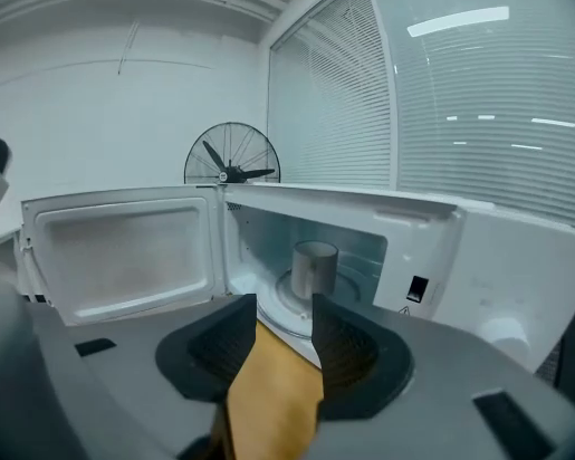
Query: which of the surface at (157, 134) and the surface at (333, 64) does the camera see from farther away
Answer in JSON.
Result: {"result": "surface at (157, 134)"}
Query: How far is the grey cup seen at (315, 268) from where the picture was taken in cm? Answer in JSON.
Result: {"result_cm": 27.3}
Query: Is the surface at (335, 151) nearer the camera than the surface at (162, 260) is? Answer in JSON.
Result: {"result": false}
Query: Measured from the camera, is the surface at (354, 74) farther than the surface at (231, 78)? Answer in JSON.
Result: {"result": false}
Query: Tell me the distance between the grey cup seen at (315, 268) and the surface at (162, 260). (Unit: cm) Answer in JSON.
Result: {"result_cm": 27.0}
